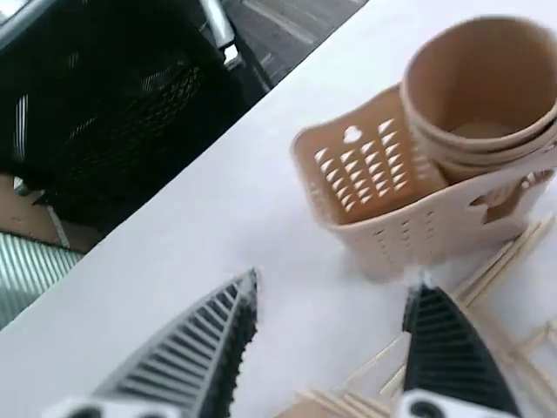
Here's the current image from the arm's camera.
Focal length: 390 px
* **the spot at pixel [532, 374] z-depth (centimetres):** 28
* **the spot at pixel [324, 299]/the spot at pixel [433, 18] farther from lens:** spot at pixel [433, 18]
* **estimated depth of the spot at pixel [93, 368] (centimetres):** 39
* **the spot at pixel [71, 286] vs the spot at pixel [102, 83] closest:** spot at pixel [71, 286]
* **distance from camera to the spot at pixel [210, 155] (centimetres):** 43
